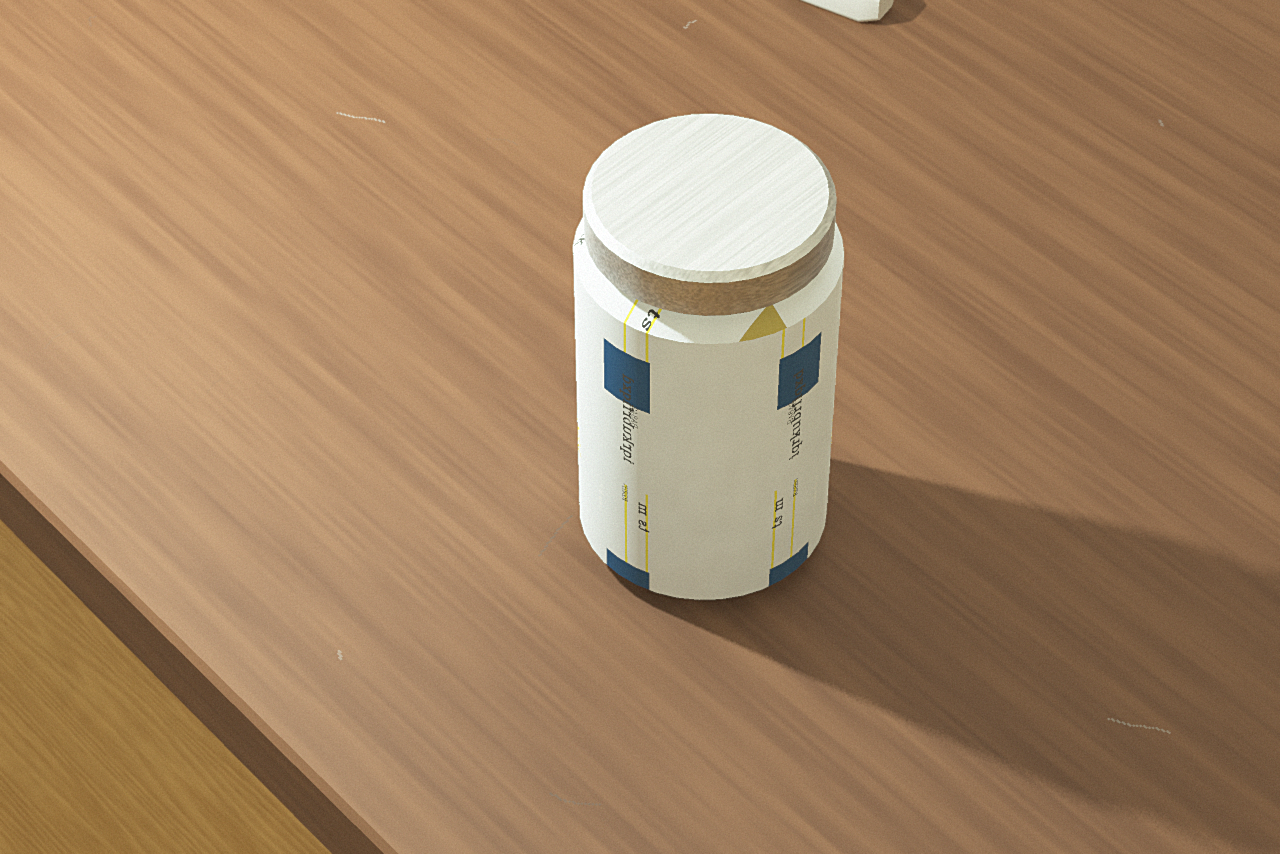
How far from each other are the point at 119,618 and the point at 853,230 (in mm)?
255

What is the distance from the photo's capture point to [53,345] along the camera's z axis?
2.796ft

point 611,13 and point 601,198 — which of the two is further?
point 611,13

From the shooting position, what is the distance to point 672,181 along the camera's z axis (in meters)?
0.72

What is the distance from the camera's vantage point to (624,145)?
0.73 metres

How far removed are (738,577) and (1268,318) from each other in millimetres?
199

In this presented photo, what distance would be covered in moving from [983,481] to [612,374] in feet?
0.45

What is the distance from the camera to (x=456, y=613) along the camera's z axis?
2.558 ft

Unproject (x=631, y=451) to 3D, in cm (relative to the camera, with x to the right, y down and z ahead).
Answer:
(-0.2, 0.6, 74.2)

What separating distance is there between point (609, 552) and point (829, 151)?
19.4cm

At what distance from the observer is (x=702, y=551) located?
761 millimetres

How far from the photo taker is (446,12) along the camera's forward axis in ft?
3.16

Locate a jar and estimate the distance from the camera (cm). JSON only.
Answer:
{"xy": [706, 354], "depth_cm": 70.8}

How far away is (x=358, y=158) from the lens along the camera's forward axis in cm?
91.1

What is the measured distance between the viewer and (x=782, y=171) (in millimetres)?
720

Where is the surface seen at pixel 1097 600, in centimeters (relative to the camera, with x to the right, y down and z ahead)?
(12.5, 4.7, 78.3)

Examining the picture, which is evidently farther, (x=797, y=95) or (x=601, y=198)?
(x=797, y=95)

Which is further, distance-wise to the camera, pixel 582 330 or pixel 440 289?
pixel 440 289
